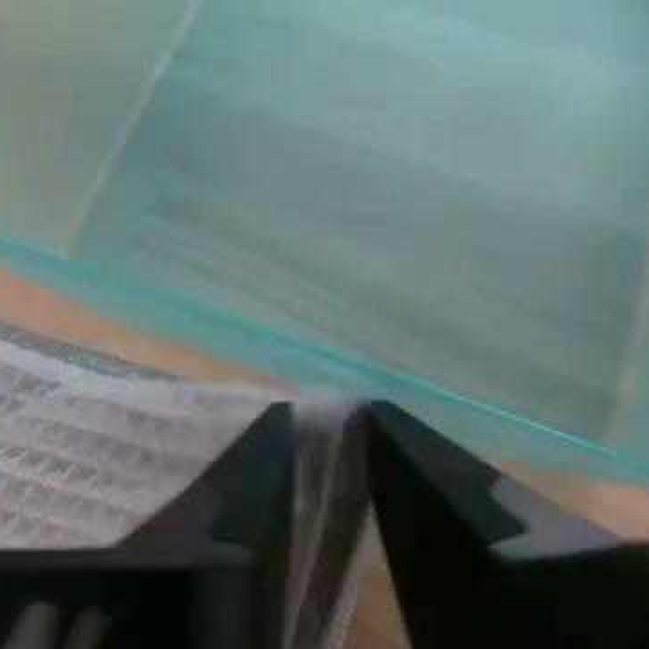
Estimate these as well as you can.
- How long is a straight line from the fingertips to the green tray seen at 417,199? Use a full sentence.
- From the fingertips, the distance to the green tray seen at 417,199 comes to 4 inches.
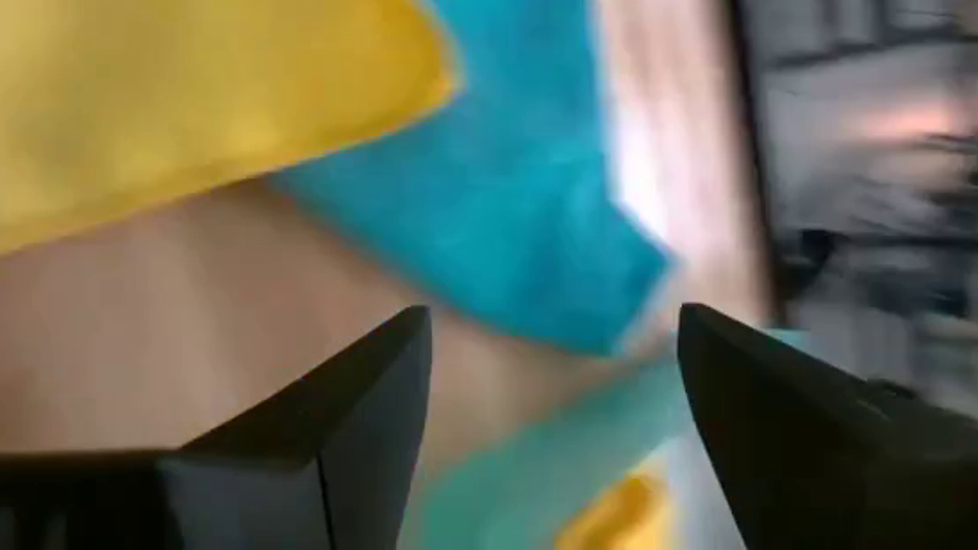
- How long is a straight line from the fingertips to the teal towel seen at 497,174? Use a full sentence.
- From the fingertips, the distance to the teal towel seen at 497,174 comes to 5 inches.
